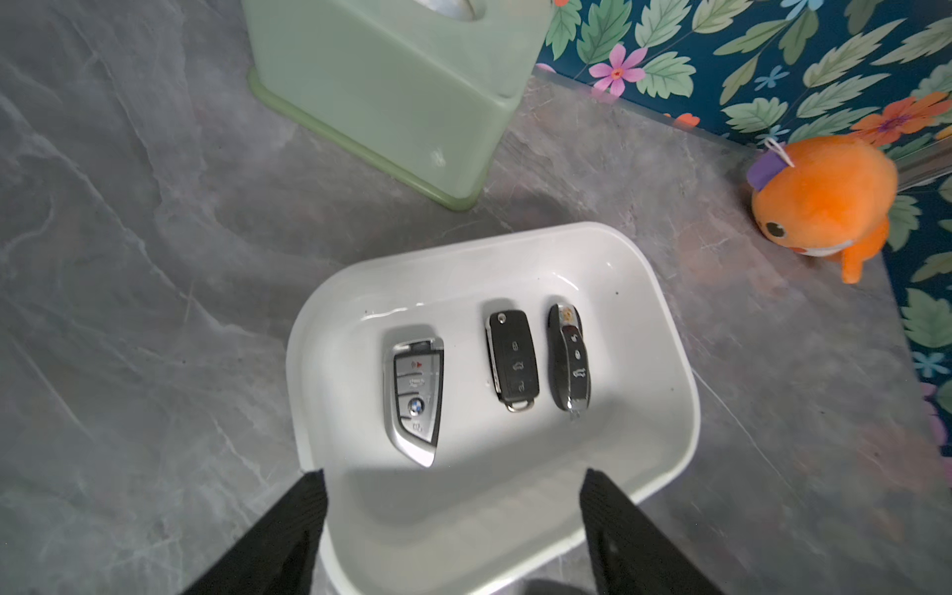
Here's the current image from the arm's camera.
The glossy chrome-edged key at (569, 355): left or right of the hand?

right

The black flip key at (513, 358): how far in front of the fingers, along the direction the hand points? [mm]

132

tool tip to the silver-faced car key at (414, 398), distance please
[mm]

124

